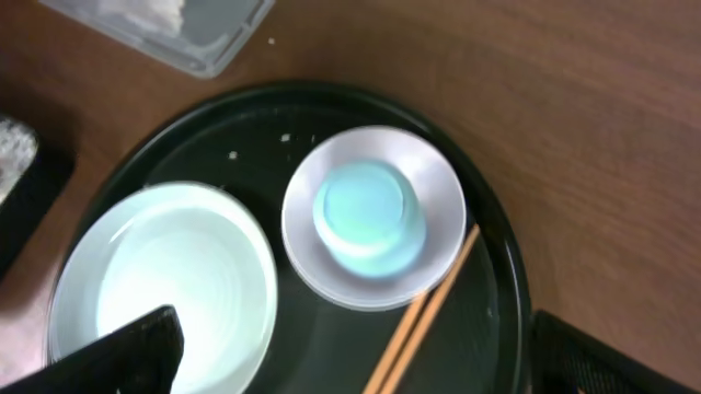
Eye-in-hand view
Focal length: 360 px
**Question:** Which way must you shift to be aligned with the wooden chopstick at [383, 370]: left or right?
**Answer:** right

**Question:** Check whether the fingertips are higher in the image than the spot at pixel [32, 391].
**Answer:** yes

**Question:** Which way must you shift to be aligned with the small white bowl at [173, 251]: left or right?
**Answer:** left

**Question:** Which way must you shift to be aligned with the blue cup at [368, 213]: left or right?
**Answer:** right

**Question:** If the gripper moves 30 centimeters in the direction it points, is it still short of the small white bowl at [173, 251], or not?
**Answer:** no

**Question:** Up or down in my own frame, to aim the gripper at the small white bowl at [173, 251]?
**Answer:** down

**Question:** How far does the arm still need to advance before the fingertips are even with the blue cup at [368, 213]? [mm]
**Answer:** 98 millimeters

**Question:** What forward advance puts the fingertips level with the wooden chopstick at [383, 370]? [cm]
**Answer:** 10.2 centimeters

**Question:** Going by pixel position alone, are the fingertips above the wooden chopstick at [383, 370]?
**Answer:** yes

